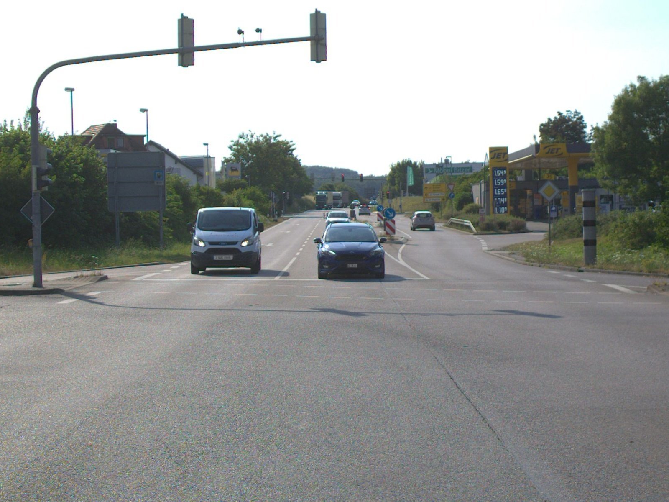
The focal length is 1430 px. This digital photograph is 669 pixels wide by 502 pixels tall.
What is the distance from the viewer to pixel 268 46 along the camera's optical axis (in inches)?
1318

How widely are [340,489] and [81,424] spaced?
3.48 m

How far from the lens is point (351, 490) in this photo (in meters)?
8.29

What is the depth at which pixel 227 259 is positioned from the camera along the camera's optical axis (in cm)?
4128

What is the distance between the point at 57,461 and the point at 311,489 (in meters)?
1.95

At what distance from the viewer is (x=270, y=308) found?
2585cm

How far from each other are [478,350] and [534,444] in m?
7.51

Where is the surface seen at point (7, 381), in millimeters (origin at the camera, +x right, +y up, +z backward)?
(-3192, -1267, -14006)

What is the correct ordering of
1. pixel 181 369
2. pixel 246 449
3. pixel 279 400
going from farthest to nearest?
pixel 181 369 → pixel 279 400 → pixel 246 449

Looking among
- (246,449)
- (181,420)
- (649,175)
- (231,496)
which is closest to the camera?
(231,496)

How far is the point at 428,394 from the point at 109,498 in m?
5.52

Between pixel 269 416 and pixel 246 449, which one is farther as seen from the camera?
pixel 269 416

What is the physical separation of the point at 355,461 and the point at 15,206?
48738 mm

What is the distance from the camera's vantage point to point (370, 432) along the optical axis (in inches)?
421

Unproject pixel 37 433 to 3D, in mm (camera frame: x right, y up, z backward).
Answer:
(-2180, -1329, -10547)

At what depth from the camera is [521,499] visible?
8184 mm

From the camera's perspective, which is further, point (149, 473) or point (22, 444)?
point (22, 444)

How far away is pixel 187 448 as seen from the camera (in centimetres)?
994

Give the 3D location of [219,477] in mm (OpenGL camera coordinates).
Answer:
(-704, -1376, -8783)

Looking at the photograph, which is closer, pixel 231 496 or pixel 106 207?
pixel 231 496

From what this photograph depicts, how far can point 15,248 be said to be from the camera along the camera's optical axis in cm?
5435

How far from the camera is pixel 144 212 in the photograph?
2751 inches

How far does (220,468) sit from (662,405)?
4877 mm
